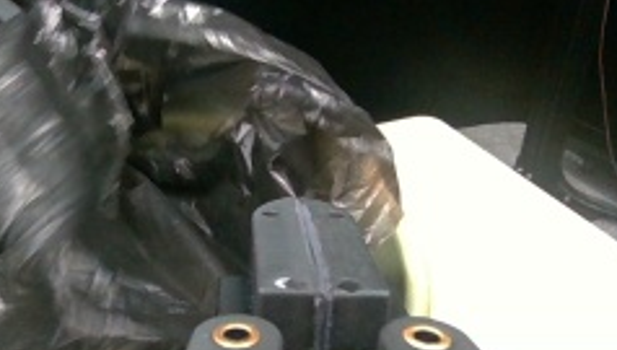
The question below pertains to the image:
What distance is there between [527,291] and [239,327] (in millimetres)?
435

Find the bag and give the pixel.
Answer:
(120,213)

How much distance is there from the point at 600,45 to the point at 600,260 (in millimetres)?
1322

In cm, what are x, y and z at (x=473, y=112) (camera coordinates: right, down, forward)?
(47.0, -17.8, 171.3)

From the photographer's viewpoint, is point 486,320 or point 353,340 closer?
point 353,340

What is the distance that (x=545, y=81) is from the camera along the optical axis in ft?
5.522

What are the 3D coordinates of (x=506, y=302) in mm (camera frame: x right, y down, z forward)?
(151, 98, 451)

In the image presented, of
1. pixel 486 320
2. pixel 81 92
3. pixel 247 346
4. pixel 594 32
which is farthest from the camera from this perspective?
pixel 594 32

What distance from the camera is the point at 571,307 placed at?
1.476ft

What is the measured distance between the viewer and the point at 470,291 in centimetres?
46.0

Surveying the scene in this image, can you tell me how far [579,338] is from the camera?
1.390 ft

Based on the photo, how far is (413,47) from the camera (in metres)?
1.509

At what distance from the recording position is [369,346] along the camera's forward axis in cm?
8.1

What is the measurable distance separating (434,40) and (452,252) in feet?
3.681

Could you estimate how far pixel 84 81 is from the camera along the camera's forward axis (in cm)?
17.0

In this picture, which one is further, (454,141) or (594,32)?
(594,32)

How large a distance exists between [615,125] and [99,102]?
5.859 ft

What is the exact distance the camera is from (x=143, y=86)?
0.586 ft
